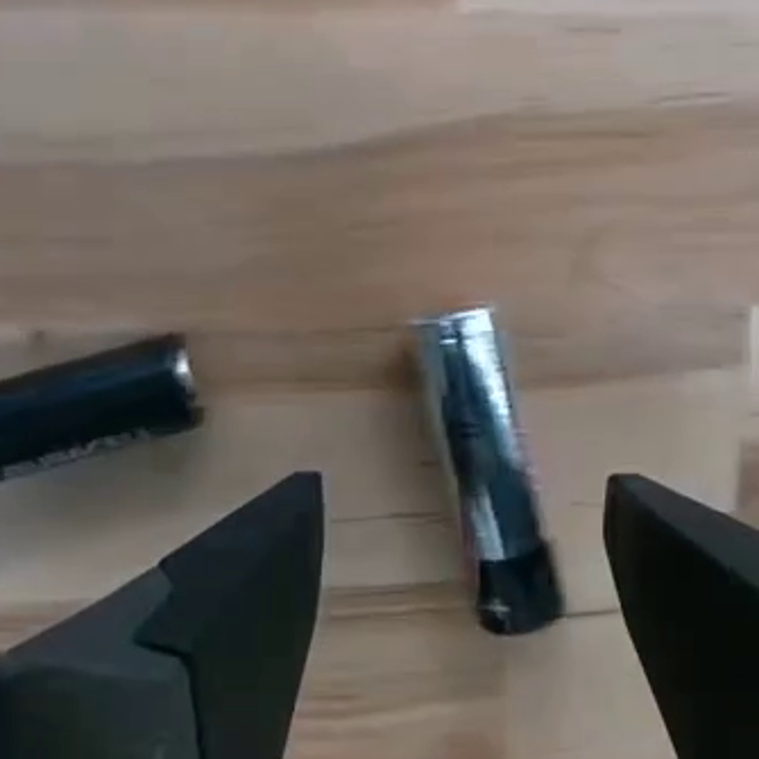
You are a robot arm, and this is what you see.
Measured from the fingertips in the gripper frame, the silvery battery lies 0.002 metres right, 0.008 metres up and 0.000 metres forward.
